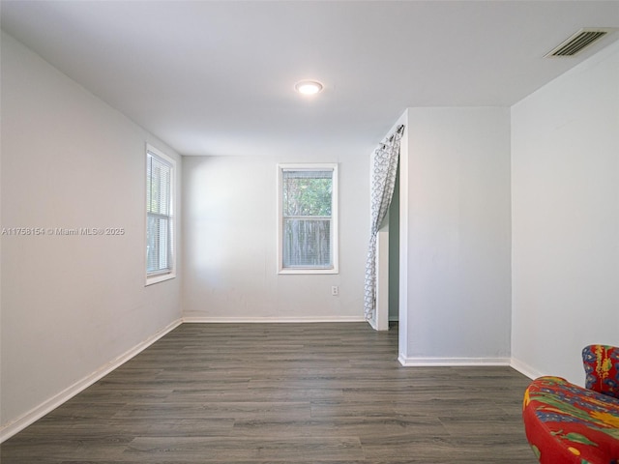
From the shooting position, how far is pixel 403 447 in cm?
181

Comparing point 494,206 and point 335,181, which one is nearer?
point 494,206

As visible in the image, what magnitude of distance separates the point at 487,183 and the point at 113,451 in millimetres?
3407

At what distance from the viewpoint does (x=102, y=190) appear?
9.04 feet

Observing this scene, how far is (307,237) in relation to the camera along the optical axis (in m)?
4.65

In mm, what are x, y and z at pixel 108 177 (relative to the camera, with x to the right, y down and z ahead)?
(-1794, -489, 2855)

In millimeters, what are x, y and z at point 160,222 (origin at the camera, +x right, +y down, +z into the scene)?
(-1893, -116, 4047)

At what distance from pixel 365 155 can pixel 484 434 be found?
11.5ft

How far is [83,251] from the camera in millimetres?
2520

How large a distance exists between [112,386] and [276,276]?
2.35 meters

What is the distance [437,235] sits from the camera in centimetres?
295

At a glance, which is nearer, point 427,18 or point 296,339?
point 427,18

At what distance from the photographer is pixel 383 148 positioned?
371 centimetres

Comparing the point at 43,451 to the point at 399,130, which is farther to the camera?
the point at 399,130

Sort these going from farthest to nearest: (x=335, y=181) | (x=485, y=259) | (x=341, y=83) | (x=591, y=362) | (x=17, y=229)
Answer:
(x=335, y=181)
(x=485, y=259)
(x=341, y=83)
(x=17, y=229)
(x=591, y=362)

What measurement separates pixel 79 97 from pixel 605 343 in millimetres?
4092

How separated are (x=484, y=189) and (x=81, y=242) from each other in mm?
3448

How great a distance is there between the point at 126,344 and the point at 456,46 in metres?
3.68

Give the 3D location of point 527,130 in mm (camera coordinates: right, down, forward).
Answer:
(1864, -872, 2730)

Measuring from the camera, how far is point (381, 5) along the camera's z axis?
63.5 inches

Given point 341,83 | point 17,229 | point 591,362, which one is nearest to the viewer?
point 591,362

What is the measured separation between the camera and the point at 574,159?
2.26 metres

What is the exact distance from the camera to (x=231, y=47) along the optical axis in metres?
1.96
